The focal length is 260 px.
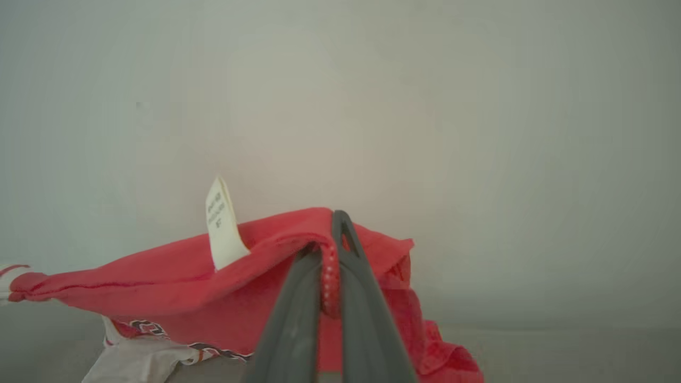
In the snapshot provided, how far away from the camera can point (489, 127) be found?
23.1cm

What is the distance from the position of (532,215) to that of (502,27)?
17.9cm

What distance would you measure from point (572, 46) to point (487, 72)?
0.235 feet

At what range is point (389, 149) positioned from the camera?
0.892ft

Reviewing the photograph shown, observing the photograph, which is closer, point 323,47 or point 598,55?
point 598,55

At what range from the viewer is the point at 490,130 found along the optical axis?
0.232 m

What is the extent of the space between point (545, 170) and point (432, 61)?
14.4 cm

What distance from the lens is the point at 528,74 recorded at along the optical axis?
0.712 feet

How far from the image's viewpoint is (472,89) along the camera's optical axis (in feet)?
0.738

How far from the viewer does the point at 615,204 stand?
240 millimetres

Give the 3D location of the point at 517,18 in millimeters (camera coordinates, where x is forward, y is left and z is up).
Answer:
(223, -156, 168)

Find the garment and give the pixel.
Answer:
(159, 276)

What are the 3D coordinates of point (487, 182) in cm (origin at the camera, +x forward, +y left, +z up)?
(25.2, -14.3, 2.7)

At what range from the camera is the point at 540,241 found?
0.281 m

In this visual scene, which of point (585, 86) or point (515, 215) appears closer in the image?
point (585, 86)

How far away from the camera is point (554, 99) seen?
0.709ft

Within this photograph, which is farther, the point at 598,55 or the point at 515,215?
the point at 515,215

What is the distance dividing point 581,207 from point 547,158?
68 millimetres
